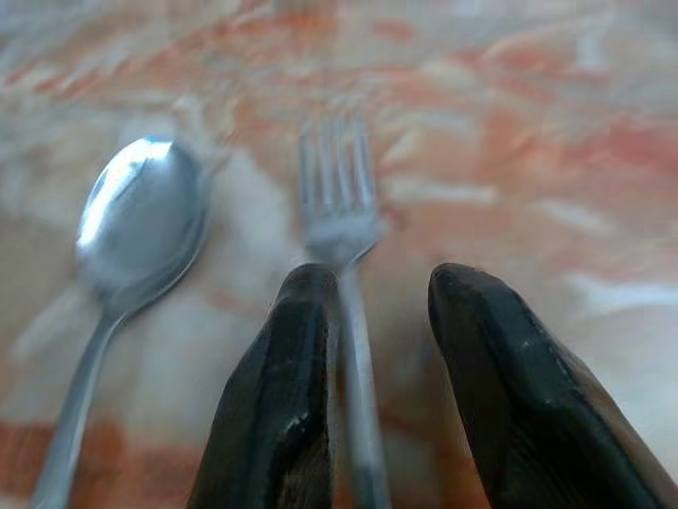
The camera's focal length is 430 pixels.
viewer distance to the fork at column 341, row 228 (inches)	5.3
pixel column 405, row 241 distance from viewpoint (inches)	5.1
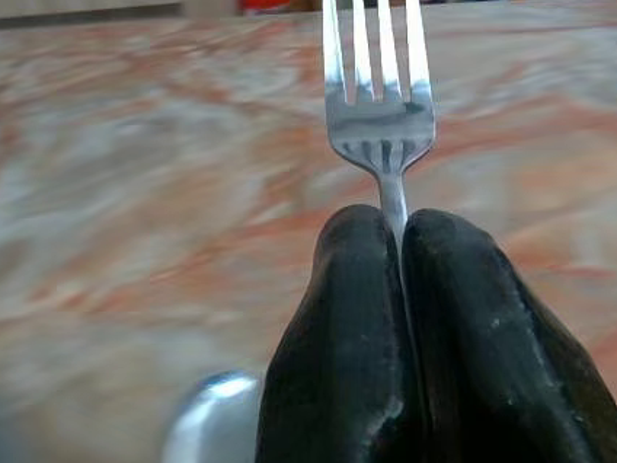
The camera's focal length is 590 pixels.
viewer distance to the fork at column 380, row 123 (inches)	4.9
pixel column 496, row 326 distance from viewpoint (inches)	2.5
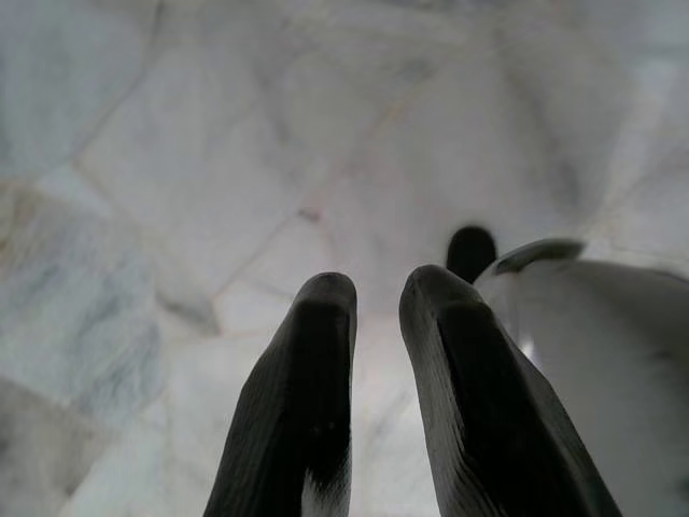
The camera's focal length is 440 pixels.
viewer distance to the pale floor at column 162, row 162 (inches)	26.5
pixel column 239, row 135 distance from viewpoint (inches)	25.7
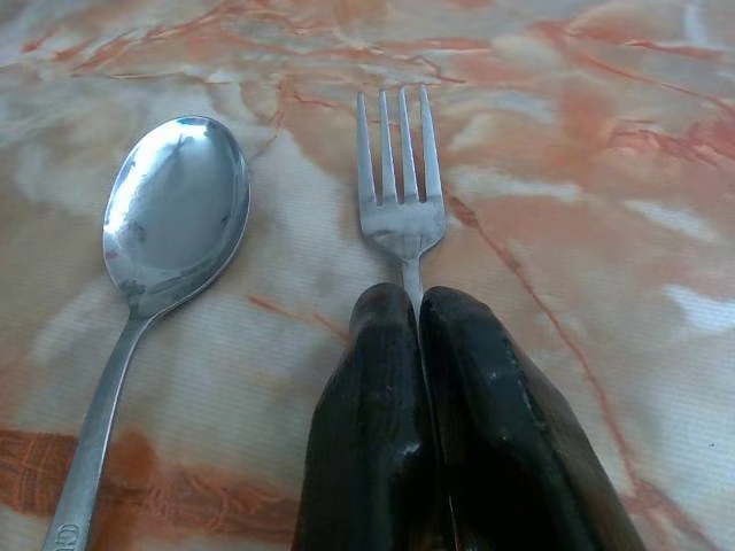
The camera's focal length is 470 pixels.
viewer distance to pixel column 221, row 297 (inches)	4.7
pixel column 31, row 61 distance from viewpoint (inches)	8.2
